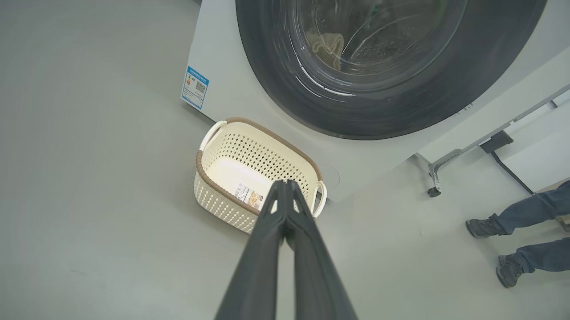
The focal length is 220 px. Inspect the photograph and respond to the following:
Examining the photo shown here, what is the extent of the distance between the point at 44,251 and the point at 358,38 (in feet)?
2.35

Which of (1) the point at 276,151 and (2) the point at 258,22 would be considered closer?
(2) the point at 258,22

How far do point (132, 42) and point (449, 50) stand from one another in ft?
3.05

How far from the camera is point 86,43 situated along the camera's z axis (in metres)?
0.64

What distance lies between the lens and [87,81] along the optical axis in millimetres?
566

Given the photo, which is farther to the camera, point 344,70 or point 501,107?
point 501,107

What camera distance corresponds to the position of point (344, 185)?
2.144 ft

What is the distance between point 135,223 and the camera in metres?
0.43

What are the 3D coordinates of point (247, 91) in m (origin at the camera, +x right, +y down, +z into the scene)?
(-0.096, -0.165, 0.560)

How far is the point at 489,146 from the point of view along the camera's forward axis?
2.90 metres

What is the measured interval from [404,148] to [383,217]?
1.404ft

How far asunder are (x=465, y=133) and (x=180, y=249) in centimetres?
135.9

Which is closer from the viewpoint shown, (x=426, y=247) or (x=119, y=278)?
(x=119, y=278)

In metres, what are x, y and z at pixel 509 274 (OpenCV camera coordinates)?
(1.177, 0.628, 1.072)

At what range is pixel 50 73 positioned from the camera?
525 mm

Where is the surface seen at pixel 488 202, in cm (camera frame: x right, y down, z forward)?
(159.3, 36.5, 164.5)

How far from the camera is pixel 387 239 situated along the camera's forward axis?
2.564ft

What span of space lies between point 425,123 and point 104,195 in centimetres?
65.9

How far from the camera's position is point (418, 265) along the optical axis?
78.2cm

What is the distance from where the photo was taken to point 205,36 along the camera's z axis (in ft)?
1.65

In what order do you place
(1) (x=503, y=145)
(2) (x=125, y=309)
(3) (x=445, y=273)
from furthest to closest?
(1) (x=503, y=145), (3) (x=445, y=273), (2) (x=125, y=309)

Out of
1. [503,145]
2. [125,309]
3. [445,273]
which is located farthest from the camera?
[503,145]

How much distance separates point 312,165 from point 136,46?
29.24 inches
